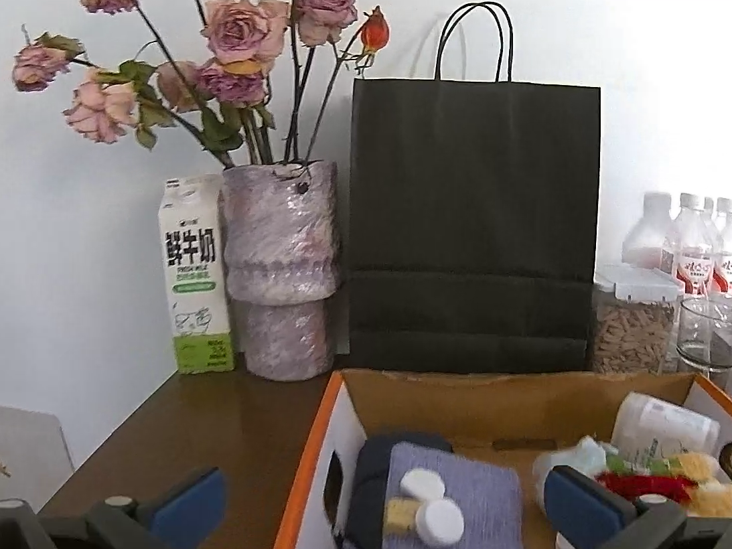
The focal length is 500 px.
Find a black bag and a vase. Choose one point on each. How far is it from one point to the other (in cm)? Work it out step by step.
Black bag: pixel (474, 184), depth ≈ 47.4 cm
Vase: pixel (280, 254), depth ≈ 49.6 cm
Gap across the image ≈ 20.6 cm
Depth gap = 49.6 - 47.4 = 2.2 cm
Distance = sqrt(gap across the image^2 + depth gap^2) = sqrt(20.6^2 + 2.2^2) = 20.7 cm
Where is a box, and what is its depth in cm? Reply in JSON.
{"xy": [191, 229], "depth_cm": 52.5}
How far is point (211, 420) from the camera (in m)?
0.481
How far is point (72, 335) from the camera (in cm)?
70.3
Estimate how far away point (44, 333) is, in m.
0.709
